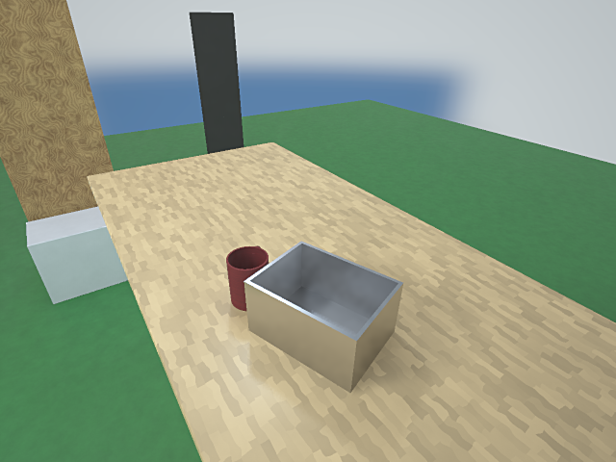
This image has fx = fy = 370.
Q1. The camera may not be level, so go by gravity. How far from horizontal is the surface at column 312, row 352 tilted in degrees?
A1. 90

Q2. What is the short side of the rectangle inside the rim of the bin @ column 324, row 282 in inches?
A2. 5.2

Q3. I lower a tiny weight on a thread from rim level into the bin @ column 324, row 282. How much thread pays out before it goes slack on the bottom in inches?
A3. 3.8

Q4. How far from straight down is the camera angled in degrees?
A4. 59

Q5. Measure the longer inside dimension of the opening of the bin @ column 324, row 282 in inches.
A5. 7.2

